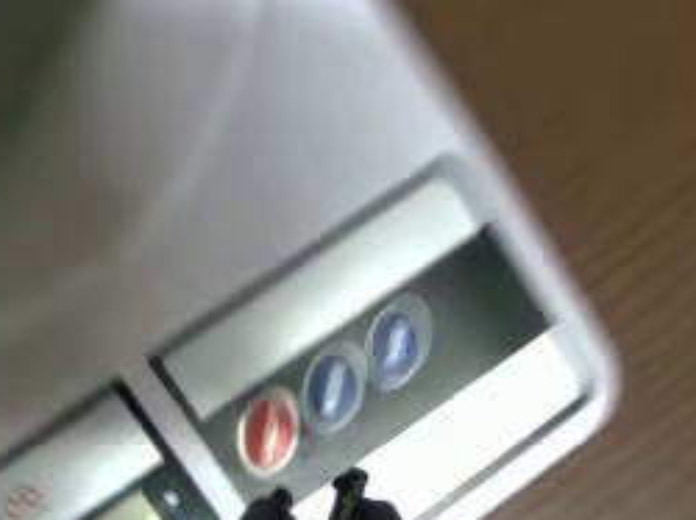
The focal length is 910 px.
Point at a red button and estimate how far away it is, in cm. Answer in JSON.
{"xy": [268, 432], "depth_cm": 16.7}
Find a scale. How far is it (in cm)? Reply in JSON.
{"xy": [377, 151], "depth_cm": 17.1}
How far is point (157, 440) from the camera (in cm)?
16.4
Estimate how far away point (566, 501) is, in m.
0.191
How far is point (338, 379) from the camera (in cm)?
16.9
